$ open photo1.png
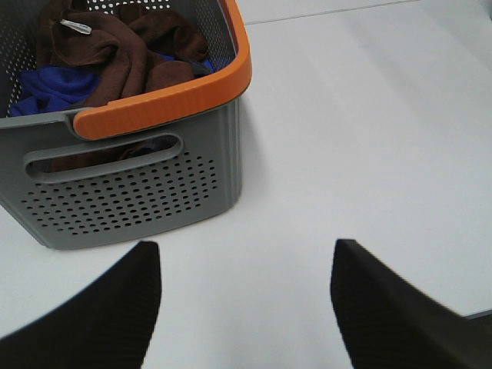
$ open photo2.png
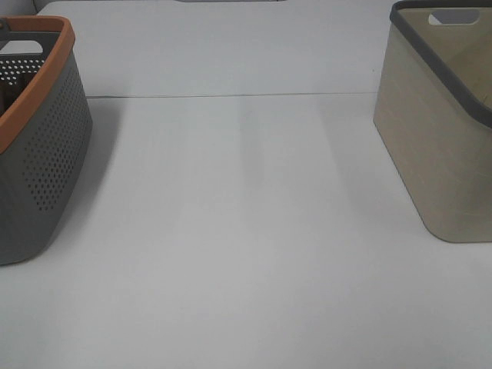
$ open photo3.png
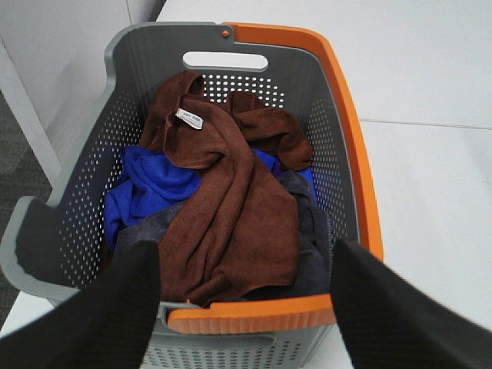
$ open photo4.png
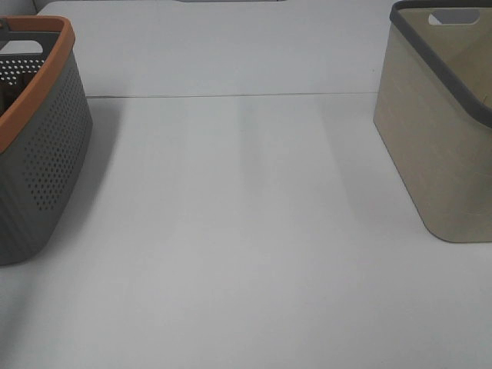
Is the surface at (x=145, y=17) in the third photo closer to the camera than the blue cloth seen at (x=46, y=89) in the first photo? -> no
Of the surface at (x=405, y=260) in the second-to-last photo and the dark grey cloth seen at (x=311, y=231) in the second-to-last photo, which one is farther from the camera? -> the surface at (x=405, y=260) in the second-to-last photo
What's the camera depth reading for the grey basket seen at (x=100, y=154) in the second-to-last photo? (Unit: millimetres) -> 420 millimeters
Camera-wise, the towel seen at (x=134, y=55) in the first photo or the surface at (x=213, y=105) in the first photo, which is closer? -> the surface at (x=213, y=105) in the first photo
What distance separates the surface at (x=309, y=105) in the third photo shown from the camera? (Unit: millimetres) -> 518 millimeters
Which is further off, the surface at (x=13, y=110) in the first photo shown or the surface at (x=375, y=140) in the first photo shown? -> the surface at (x=375, y=140) in the first photo shown
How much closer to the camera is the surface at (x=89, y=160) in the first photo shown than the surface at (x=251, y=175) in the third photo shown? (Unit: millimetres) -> 98 millimeters
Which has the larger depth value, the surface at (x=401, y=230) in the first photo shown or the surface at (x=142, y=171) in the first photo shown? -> the surface at (x=401, y=230) in the first photo shown
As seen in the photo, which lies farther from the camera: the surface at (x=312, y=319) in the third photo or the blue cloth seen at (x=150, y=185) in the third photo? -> the blue cloth seen at (x=150, y=185) in the third photo
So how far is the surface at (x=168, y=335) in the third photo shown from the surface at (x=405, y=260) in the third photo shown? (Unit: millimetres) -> 329 millimeters
